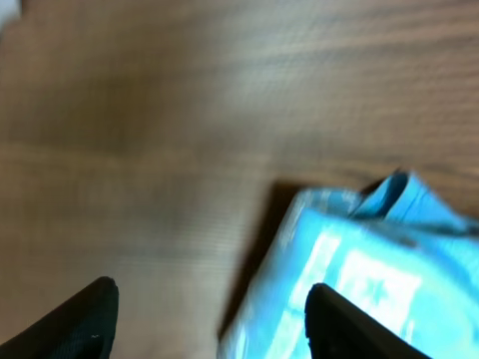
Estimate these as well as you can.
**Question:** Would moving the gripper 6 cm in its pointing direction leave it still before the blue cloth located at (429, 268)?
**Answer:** yes

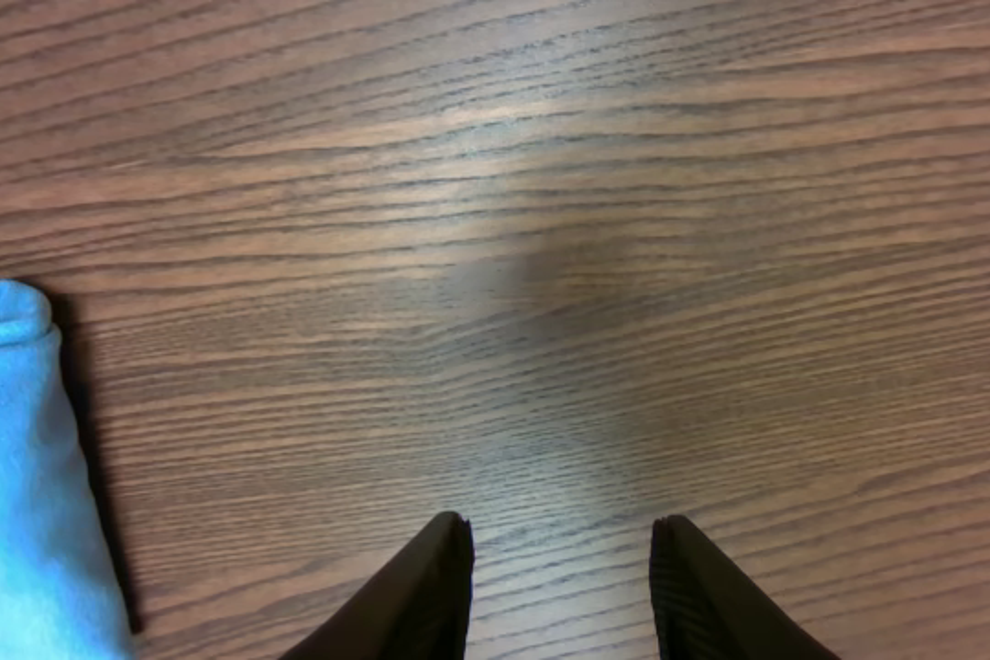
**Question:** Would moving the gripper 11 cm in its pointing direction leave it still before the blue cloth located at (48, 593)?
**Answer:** no

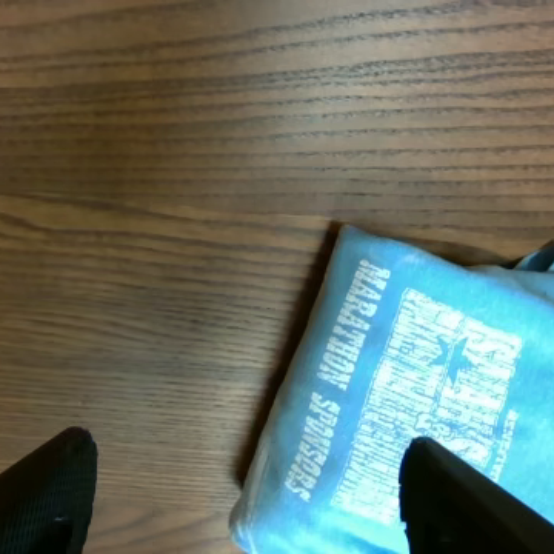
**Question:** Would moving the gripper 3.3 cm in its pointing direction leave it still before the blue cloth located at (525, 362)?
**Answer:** yes

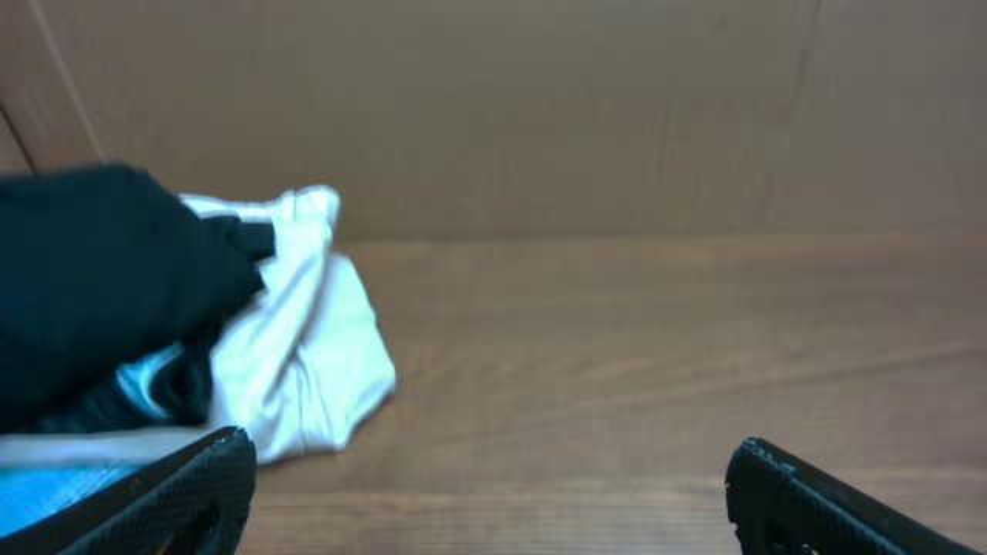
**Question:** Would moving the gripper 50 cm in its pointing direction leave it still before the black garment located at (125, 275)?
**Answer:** no

